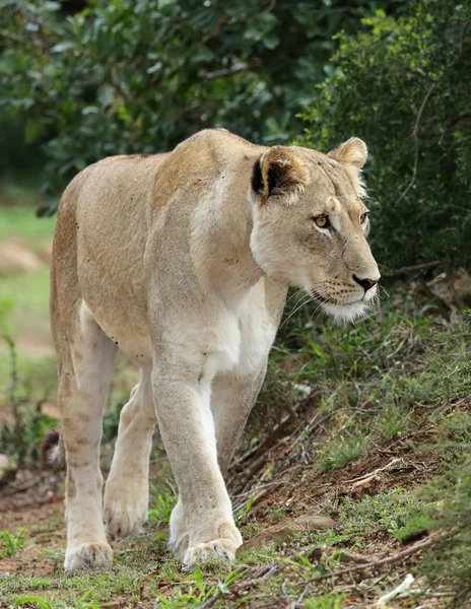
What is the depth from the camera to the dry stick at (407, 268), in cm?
1259.4
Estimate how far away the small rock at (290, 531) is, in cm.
855.5
